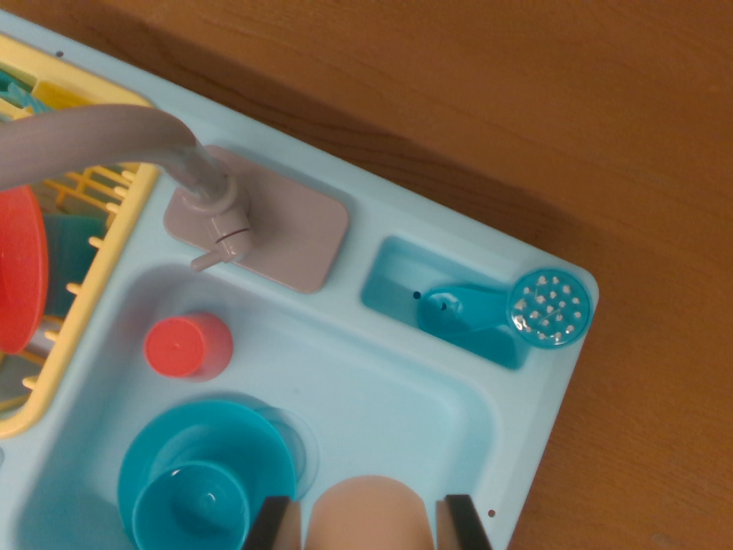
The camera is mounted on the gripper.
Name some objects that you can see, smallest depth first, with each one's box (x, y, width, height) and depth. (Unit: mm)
gray toy faucet: [0, 104, 254, 166], 192 mm
blue strainer spoon: [418, 268, 174, 80], 340 mm
red plate: [0, 186, 48, 168], 342 mm
yellow dish rack: [0, 36, 158, 403], 350 mm
red cup: [144, 313, 90, 69], 358 mm
blue cup: [44, 214, 61, 103], 361 mm
blue cup: [133, 462, 117, 88], 396 mm
blue bowl: [118, 400, 179, 141], 396 mm
blue toy sink: [0, 13, 598, 537], 416 mm

